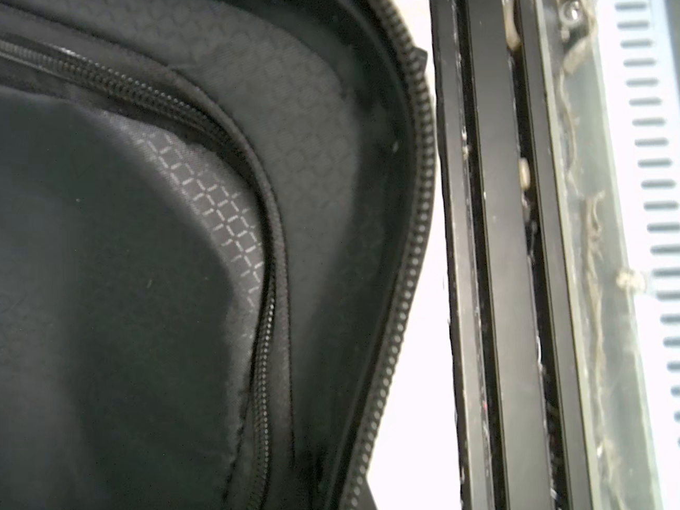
The 3D distance between the spot at pixel (474, 206) and the spot at pixel (676, 127) comes to 11.1 centimeters.
The 3D distance between the spot at pixel (557, 430) and the spot at pixel (589, 306) comes to 6.0 centimeters.
The 3D distance between the spot at pixel (570, 69) and the spot at pixel (286, 443) comes to 23.0 centimeters.
The distance between the camera and the spot at pixel (676, 127) comes out to 19.6 centimeters.
The spot at pixel (570, 69) lies at roughly 20.3 centimeters from the camera.
From where the picture was taken, the spot at pixel (474, 206) is about 19.7 centimeters away.
Comparing how far the spot at pixel (589, 306) and the spot at pixel (286, 443) are from the camera, the nearer is the spot at pixel (286, 443).
